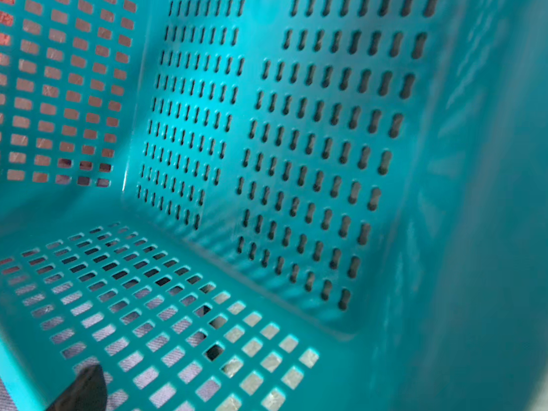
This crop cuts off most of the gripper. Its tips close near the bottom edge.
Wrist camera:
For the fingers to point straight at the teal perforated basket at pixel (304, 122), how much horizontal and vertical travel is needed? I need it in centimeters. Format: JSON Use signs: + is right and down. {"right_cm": 3.3, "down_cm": -4.3}
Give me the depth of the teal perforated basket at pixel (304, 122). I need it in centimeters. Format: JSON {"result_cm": 17.2}
